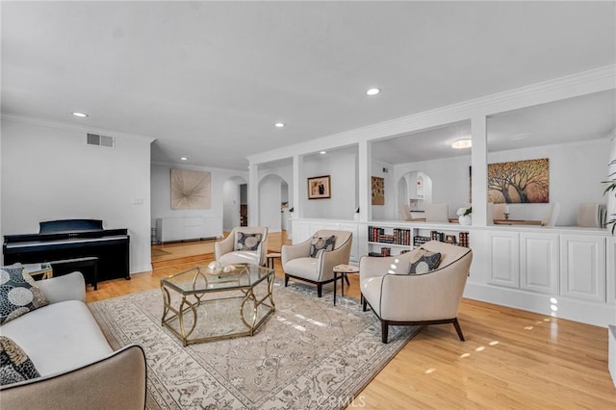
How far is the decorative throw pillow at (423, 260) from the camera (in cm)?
257.4
